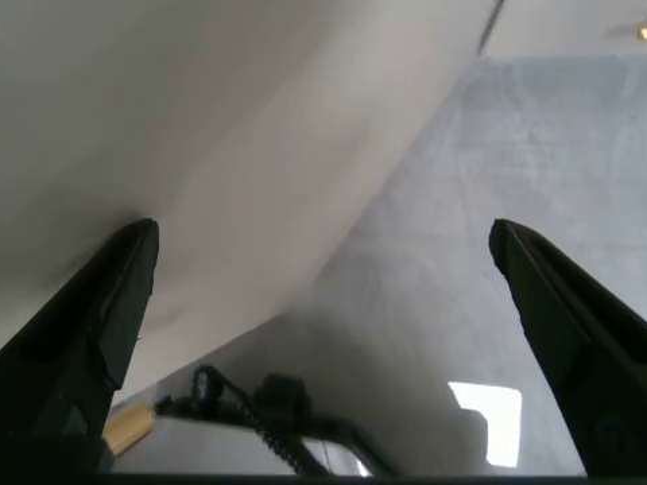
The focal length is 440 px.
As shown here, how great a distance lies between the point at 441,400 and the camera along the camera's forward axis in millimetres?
632

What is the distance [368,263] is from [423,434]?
0.833 ft

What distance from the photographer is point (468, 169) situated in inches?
26.00

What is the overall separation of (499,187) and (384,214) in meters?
0.168

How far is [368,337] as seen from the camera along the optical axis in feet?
2.197

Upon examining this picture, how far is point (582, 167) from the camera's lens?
0.632 metres

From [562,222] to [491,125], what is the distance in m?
0.170

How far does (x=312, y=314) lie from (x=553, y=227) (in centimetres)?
36.9

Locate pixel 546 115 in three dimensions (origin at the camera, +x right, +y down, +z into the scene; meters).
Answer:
(0.310, -0.177, 0.634)

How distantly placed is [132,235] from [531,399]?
0.635 metres

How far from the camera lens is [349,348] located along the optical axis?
26.59 inches

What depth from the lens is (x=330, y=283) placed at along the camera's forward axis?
0.691 metres

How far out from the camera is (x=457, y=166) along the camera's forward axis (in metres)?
0.663

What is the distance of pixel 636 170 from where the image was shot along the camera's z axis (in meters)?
0.620

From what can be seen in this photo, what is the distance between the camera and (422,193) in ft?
2.221

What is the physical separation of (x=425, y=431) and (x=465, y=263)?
9.64 inches

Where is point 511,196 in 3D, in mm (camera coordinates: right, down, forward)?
(269, -66, 652)

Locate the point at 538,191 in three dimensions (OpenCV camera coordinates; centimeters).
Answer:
(30.4, -7.1, 64.6)
